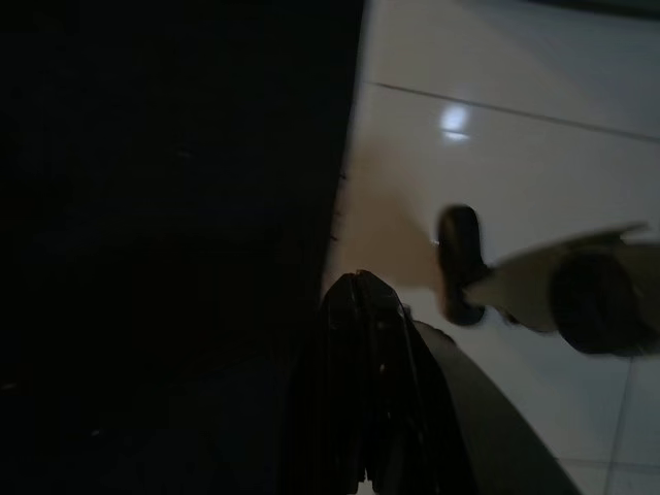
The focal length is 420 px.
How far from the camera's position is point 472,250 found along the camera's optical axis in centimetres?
59.0

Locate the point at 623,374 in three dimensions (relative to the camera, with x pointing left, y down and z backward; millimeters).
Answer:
(-467, 205, -674)

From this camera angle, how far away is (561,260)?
0.33m

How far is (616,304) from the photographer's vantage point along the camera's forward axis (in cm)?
28.2

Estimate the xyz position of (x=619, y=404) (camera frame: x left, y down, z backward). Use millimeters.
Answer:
(-463, 254, -678)

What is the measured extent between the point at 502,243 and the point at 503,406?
61.8 centimetres

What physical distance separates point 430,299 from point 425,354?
1.901 feet

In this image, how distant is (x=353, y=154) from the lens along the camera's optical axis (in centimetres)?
60.1

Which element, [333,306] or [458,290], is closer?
[333,306]

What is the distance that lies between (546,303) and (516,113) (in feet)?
1.32

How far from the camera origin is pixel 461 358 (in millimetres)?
78

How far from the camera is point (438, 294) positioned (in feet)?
2.10

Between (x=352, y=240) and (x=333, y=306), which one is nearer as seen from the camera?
(x=333, y=306)

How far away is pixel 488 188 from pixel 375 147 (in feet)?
0.60

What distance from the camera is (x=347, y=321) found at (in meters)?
0.08

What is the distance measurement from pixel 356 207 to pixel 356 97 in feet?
0.51

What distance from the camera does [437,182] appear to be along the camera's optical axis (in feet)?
2.05

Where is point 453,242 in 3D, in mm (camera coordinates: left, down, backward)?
(-171, -7, -600)

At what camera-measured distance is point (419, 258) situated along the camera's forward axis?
63.0 centimetres
